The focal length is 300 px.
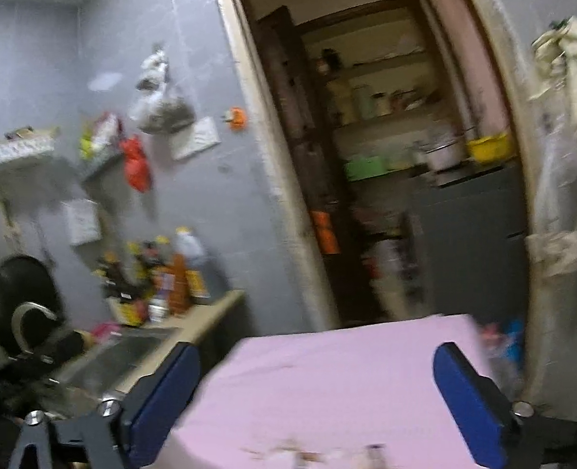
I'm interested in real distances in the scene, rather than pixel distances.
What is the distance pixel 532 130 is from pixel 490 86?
0.71 metres

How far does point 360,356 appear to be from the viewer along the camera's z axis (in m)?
0.44

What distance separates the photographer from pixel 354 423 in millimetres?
317

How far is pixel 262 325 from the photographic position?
0.97 m

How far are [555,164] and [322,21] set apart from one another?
6.021 feet

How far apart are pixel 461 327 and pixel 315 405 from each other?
277 millimetres

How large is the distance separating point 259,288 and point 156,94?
0.69 m

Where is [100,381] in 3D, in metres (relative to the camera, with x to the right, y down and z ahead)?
(-0.634, 0.459, 0.757)

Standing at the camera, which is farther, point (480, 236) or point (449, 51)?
point (449, 51)

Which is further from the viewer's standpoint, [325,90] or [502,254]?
[325,90]

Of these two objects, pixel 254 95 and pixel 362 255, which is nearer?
pixel 254 95

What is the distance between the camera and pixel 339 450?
0.927ft

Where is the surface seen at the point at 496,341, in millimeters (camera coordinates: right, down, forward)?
(883, 441, 985)

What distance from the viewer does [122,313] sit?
0.88 meters

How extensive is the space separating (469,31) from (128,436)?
163.2 centimetres

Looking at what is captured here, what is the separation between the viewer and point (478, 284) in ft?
3.38

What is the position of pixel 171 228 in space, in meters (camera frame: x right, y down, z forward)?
(-0.405, -0.027, 0.988)

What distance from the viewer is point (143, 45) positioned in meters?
0.83

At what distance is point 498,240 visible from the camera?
96.2 cm

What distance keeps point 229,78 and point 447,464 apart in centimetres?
96.0

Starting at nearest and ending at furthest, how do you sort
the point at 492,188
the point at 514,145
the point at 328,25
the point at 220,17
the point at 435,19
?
the point at 514,145, the point at 220,17, the point at 492,188, the point at 435,19, the point at 328,25

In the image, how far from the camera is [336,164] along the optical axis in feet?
5.48

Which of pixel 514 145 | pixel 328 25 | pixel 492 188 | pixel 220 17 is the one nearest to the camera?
pixel 514 145
